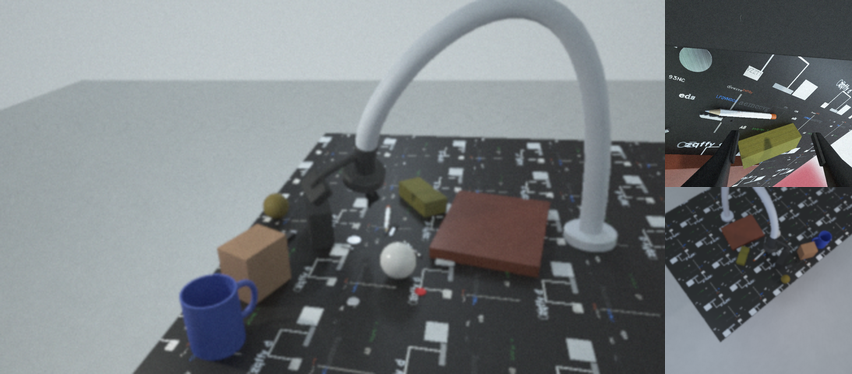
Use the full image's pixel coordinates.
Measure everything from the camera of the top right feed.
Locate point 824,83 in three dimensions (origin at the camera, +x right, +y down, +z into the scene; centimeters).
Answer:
(11.4, -1.8, 21.1)

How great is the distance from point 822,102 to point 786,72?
143 millimetres

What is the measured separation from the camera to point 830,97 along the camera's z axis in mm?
254

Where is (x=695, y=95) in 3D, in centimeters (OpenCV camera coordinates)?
(-6.9, 0.2, 13.8)

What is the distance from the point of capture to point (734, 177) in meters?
0.294

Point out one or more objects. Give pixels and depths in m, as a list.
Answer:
- key (722, 119): 0.174 m
- pencil (742, 113): 0.176 m
- block (768, 145): 0.232 m
- box (679, 169): 0.185 m
- coin (695, 59): 0.112 m

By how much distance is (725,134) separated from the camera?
0.209 metres

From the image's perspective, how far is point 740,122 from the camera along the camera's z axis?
201 mm

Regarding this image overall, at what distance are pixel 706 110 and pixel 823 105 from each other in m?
0.232

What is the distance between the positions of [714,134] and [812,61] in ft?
0.590

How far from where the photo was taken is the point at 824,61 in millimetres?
175

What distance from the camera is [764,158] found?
0.835ft

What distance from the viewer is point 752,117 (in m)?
0.188

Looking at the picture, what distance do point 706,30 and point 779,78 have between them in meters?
0.138

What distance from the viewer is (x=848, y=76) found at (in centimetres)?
22.4
